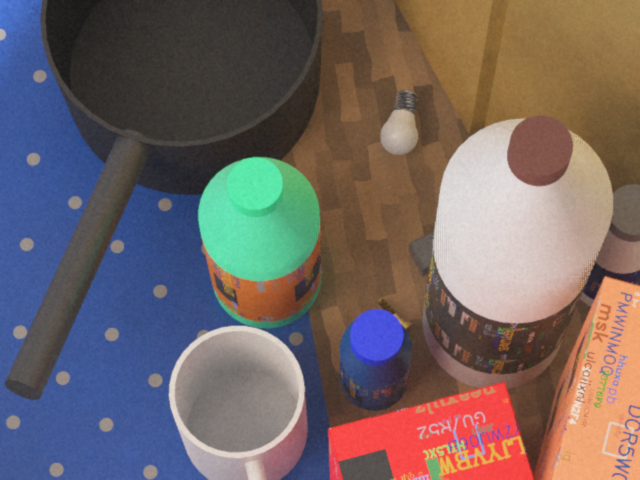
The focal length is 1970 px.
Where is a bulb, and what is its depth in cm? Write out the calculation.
Pixel: (401, 125)
Edges: (399, 91), (399, 154)
Size in pixels = 154 − 91 = 63 px
Actual size ≈ 4.2 cm
Depth = focal length × actual size / size in pixels = 1970 × 4.2 / 63 = 131.3 cm
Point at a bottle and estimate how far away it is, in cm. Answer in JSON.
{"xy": [513, 249], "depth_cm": 97.2}
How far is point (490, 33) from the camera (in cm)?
110.6
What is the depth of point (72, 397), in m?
1.211
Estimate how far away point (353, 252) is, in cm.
123.5
